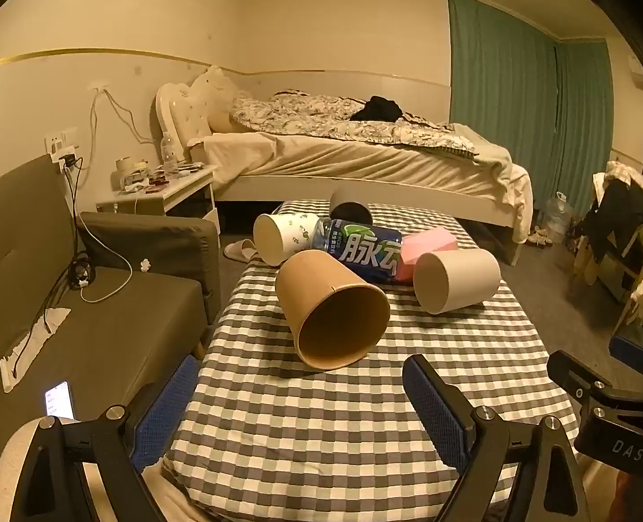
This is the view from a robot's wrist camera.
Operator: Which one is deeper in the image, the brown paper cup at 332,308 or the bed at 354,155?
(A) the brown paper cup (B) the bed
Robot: B
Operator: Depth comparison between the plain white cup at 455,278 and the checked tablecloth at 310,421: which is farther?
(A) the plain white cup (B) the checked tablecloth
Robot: A
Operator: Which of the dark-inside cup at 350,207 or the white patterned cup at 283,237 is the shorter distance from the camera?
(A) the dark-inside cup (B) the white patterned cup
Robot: B
